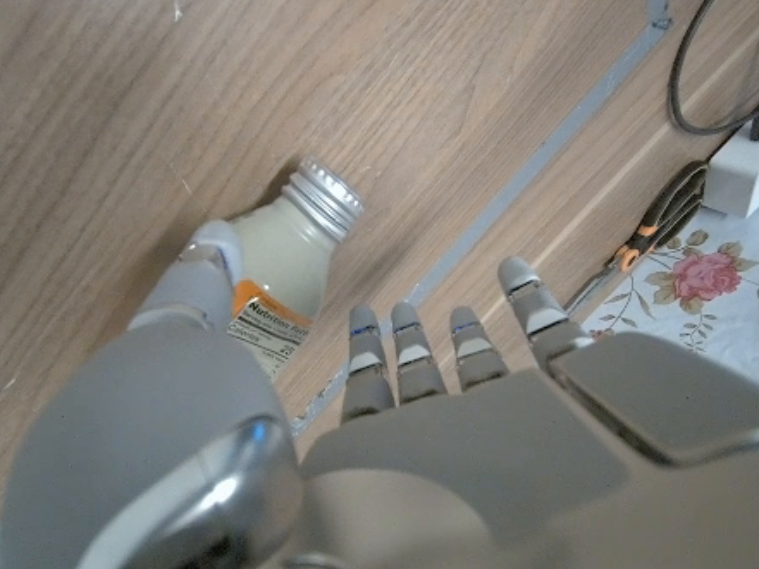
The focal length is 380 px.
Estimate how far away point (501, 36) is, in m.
0.22
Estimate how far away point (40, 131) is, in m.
0.15
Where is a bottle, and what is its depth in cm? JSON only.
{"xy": [295, 229], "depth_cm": 17.6}
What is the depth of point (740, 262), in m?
0.41
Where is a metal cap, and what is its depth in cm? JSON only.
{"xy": [317, 191], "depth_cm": 17.3}
